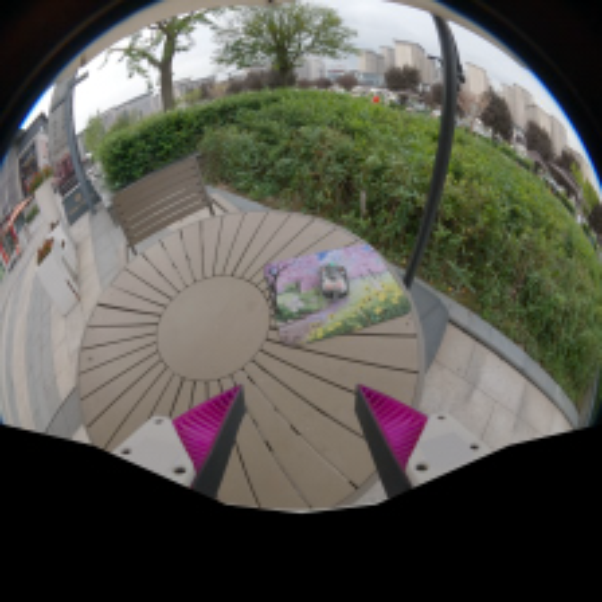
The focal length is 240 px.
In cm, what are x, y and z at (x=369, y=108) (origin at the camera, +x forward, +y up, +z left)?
(203.2, 232.5, -82.8)

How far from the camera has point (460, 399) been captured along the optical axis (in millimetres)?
1014

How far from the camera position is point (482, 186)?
1.052 m

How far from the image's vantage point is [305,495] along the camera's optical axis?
10.00 inches

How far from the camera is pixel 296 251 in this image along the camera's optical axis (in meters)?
0.569

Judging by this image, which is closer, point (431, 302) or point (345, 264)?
point (345, 264)

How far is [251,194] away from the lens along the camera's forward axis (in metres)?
2.304

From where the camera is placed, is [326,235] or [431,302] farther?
[431,302]

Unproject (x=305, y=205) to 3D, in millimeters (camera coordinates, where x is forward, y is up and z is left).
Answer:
(2038, 866, -33)

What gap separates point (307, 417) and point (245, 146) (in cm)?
255.0

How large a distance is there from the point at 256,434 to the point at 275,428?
3.1 centimetres

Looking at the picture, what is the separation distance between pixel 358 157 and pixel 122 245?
5.751 feet

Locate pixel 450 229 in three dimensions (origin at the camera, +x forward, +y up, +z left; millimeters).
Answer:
(1283, 467, -988)

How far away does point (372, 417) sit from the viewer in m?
0.110

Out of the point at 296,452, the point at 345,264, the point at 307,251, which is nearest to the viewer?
the point at 296,452

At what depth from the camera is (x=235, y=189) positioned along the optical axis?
2.377 meters

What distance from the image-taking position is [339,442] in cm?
30.8

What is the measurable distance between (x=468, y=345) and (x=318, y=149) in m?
1.930

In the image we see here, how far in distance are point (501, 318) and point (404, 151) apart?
1396mm

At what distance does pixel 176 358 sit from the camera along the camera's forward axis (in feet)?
1.308

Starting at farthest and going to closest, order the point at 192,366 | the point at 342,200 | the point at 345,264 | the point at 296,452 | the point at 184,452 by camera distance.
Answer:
the point at 342,200, the point at 345,264, the point at 192,366, the point at 296,452, the point at 184,452

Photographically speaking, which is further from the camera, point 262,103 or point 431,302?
point 262,103

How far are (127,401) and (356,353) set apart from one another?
0.457m
